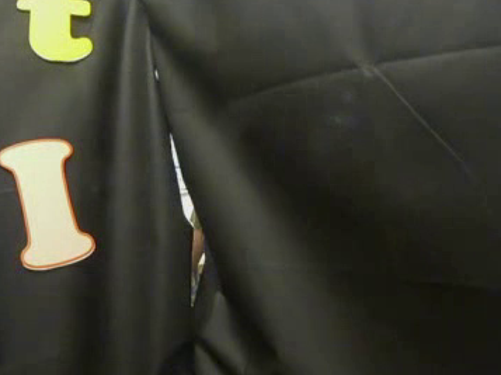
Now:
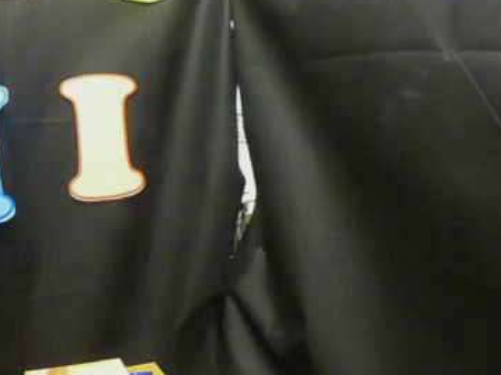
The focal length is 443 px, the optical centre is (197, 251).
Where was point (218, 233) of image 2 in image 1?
[174, 285]
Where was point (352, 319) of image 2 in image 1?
[323, 343]
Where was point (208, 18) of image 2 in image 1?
[132, 71]
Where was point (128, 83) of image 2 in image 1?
[63, 146]
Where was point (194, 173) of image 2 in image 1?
[141, 228]
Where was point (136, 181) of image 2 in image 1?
[86, 244]
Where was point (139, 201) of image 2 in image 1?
[92, 263]
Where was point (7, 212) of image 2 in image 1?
out of view
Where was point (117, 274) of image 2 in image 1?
[82, 335]
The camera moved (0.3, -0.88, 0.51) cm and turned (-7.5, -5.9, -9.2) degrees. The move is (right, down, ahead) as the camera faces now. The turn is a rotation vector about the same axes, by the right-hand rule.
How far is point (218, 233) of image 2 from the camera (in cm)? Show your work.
In image 1: (174, 285)
Lens distortion: small
Corrected for the turn = (174, 285) rotated by (7.5, 5.9, 9.2) degrees = (219, 227)
Shift in y = 227 - 233 = -6 px, too small to triangulate
Estimated depth ≈ 106.9 cm
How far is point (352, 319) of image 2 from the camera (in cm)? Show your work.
In image 1: (323, 343)
Lens distortion: too large to triangulate
Estimated depth ≈ 76.0 cm
